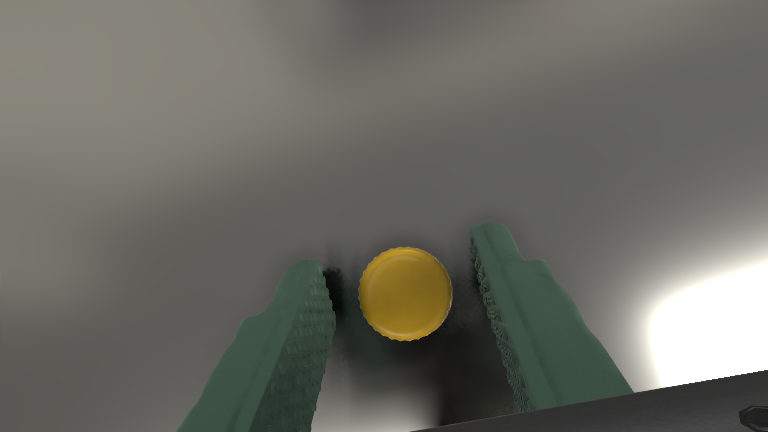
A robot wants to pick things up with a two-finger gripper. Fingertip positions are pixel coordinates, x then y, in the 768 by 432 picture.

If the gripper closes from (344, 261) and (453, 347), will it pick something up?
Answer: Yes

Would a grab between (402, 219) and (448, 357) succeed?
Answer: Yes

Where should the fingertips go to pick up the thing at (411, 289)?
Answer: [[393, 217], [419, 370]]

